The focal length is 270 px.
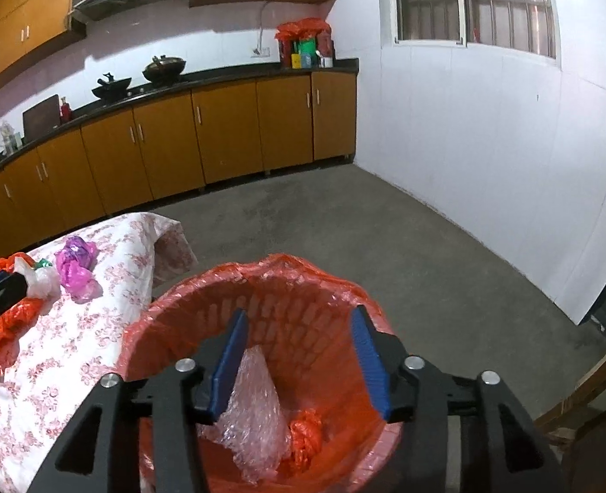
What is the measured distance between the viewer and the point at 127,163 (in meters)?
1.366

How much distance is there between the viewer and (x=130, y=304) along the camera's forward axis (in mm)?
293

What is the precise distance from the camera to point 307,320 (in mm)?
336

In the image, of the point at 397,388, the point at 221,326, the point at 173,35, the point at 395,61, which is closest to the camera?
the point at 397,388

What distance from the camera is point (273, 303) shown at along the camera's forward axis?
338mm

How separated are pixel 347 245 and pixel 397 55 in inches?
48.38

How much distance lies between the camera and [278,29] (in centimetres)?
168.2

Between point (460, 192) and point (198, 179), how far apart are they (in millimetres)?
1608

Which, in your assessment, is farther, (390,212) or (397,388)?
(390,212)

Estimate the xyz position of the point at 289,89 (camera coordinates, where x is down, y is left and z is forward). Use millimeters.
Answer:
(-1042, 86, 1555)

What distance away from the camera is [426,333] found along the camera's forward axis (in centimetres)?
79.6

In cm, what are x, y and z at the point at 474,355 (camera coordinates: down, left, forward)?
(35.8, -56.5, 69.2)

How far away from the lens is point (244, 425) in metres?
0.273

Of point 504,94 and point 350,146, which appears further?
point 350,146

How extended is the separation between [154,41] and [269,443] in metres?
2.403

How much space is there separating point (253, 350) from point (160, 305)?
15.8cm

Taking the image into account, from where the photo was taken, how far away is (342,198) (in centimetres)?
159.2

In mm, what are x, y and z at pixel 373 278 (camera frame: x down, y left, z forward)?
(126, -281, 1033)

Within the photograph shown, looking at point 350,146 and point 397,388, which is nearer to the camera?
point 397,388

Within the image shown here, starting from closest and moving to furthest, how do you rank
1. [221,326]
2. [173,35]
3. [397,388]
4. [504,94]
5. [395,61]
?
1. [397,388]
2. [221,326]
3. [504,94]
4. [395,61]
5. [173,35]

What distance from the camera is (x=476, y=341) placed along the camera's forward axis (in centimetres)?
73.2

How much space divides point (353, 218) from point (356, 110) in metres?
0.992

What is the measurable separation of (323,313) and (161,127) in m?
1.594
